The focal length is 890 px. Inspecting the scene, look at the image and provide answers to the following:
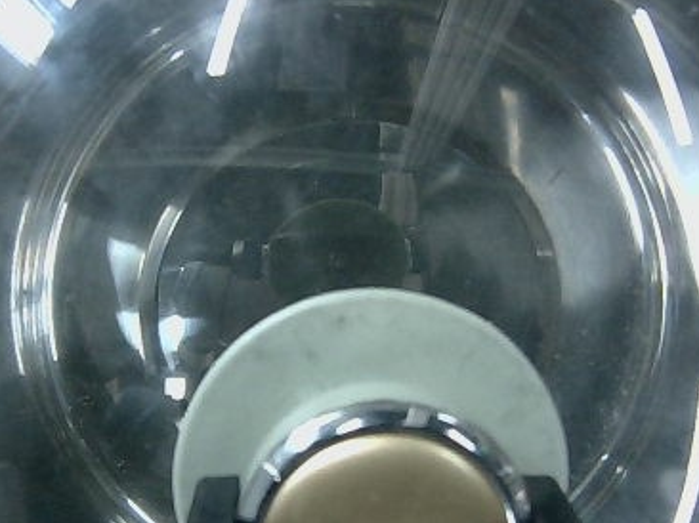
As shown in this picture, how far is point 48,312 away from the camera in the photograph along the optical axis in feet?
0.795

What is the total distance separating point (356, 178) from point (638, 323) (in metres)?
0.088

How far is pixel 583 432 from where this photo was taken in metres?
0.257

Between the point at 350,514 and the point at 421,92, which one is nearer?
the point at 350,514

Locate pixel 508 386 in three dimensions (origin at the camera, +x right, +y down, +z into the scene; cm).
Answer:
(2.8, 2.2, 15.7)

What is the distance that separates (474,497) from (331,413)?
2.5cm

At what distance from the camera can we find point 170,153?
0.810ft

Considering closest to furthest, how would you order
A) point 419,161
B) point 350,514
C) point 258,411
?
point 350,514 < point 258,411 < point 419,161

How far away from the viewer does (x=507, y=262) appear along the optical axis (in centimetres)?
25.4

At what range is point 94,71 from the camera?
210mm

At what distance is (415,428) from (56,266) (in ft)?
0.453

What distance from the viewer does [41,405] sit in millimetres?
241

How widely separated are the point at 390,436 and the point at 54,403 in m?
0.143

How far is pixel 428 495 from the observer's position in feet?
0.435

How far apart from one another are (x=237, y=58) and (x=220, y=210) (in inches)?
1.74

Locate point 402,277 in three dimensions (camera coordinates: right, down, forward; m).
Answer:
(0.015, 0.005, 0.253)

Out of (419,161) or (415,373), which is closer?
(415,373)

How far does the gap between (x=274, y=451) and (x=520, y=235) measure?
135 millimetres

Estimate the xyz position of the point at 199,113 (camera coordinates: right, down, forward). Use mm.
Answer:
(-40, -40, 242)

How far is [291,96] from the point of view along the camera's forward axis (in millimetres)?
243

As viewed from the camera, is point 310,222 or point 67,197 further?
point 310,222

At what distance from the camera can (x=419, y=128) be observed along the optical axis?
250mm

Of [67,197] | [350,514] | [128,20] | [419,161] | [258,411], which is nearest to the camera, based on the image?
[350,514]
